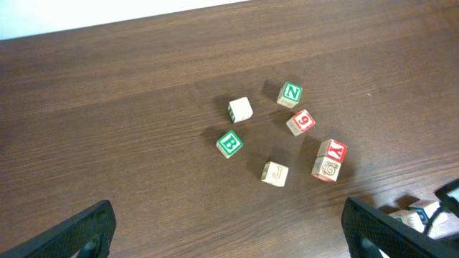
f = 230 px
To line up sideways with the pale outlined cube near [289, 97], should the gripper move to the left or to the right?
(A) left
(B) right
B
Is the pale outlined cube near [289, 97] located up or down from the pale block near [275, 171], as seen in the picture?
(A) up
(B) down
A
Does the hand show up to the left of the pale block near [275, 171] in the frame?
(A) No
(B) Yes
B
